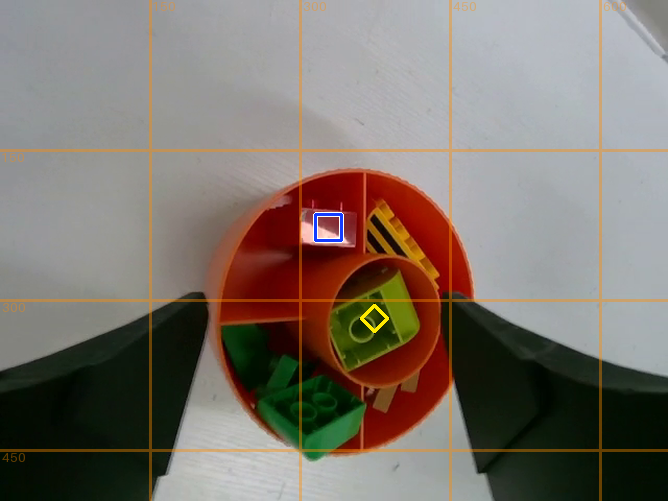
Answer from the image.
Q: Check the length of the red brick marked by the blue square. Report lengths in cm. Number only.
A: 2.9
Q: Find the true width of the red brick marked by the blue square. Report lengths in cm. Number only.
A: 1.8
